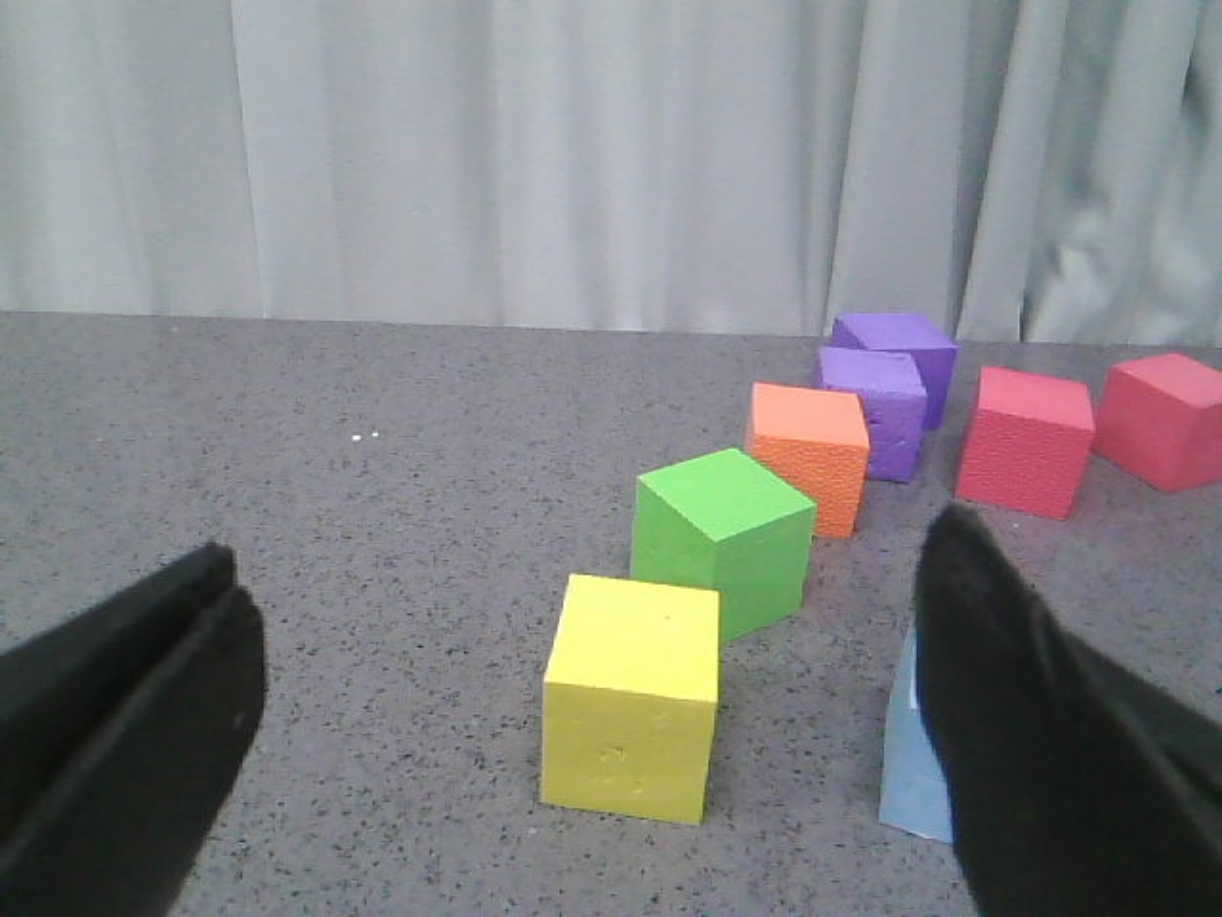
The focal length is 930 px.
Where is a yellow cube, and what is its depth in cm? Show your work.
Location: (631, 682)
Endpoints: (616, 812), (644, 582)
Apparent size = √((644 - 616)² + (812 - 582)²) = 232 px
Physical size ≈ 8.4 cm
Distance from the camera = focal length × physical size / apparent size = 930 × 8.4 / 232 = 33.7 cm
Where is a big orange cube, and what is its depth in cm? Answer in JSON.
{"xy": [808, 434], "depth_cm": 48.9}
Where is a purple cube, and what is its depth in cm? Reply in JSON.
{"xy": [902, 333], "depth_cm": 61.8}
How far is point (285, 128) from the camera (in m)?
0.676
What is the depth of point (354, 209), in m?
0.705
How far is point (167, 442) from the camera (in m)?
0.568
